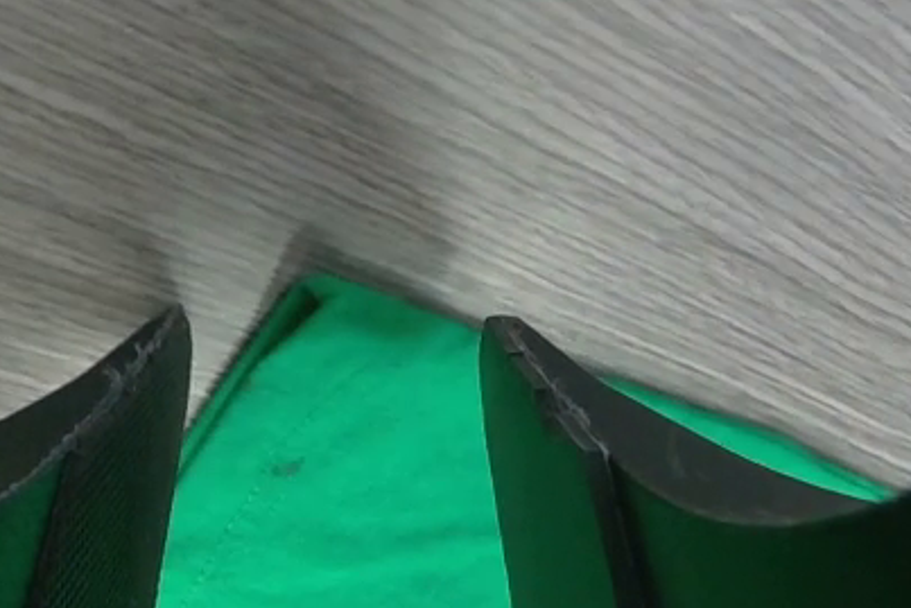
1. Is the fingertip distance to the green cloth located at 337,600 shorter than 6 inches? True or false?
True
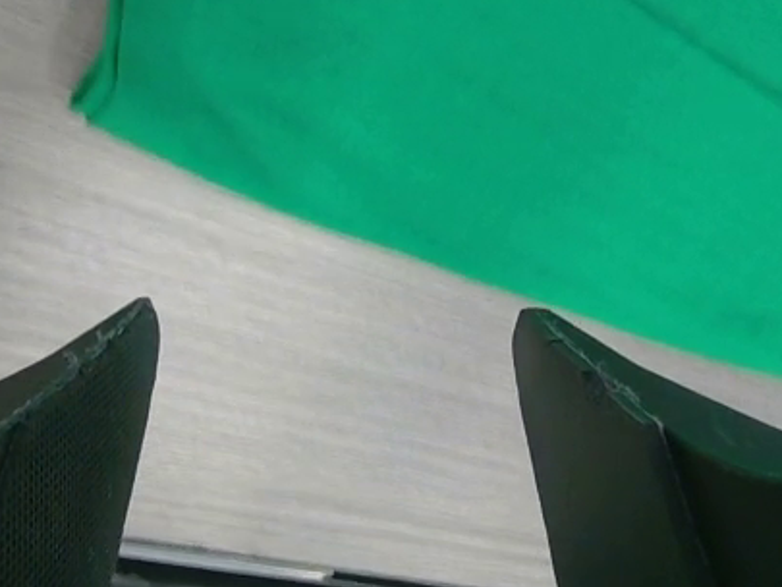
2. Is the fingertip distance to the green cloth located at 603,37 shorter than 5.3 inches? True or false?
False
